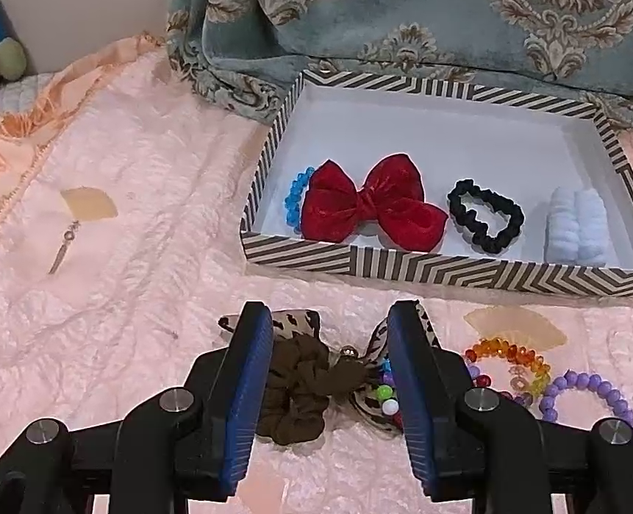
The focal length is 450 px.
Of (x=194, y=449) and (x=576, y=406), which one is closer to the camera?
(x=194, y=449)

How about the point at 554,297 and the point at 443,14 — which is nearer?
the point at 554,297

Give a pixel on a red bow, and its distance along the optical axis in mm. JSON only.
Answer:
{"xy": [372, 205], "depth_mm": 335}

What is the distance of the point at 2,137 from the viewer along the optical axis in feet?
1.348

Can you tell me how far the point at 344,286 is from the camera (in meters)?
0.316

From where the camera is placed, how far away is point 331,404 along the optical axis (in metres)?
0.261

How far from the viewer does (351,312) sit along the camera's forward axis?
0.992 ft

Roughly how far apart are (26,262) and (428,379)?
368 millimetres

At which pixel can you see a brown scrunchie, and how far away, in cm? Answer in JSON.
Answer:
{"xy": [298, 400], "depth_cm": 23.9}

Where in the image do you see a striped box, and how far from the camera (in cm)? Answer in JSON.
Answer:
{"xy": [448, 274], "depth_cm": 30.4}

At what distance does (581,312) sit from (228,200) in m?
0.293

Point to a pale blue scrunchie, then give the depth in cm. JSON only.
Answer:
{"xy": [573, 223], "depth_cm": 30.6}

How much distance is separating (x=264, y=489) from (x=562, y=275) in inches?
9.35

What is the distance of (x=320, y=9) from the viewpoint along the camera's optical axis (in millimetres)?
453

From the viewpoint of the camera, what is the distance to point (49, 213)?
0.372m

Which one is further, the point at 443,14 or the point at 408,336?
the point at 443,14

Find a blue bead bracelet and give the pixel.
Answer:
(295, 189)

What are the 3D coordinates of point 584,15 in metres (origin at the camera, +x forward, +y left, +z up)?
(0.393, -0.306, 0.265)

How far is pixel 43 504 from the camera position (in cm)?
5.3

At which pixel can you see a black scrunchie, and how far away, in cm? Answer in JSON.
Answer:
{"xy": [486, 215], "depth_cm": 35.6}

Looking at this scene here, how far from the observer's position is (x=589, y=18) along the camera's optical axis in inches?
15.42

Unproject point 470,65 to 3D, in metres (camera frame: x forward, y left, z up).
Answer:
(0.443, -0.169, 0.207)

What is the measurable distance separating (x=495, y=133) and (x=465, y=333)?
0.760ft
